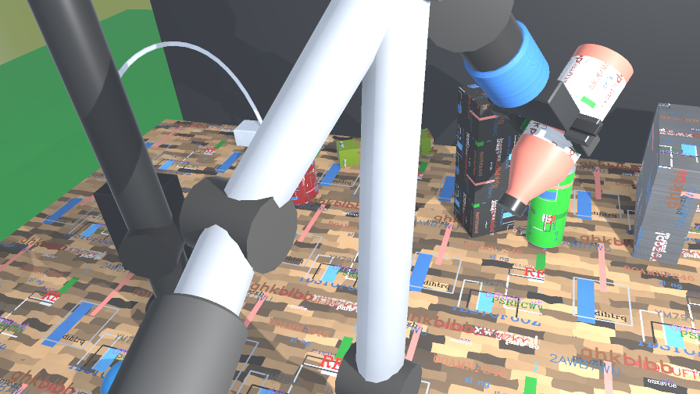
* **sensor-to-can near (549, 214) distance:** 75.4 cm
* **nearer item, point (456, 174) vs the box near (668, 184):** the box near (668, 184)
* **direct distance the box near (668, 184)–the can near (549, 214):** 15.0 cm
* **the bottle near (548, 145) observed depth:** 55.5 cm
* **depth of point (212, 277):** 31.5 cm
* **sensor-to-point (311, 350) distance:** 67.0 cm
* **point (518, 195) camera distance:** 57.2 cm
* **distance from camera to point (441, 231):** 84.7 cm
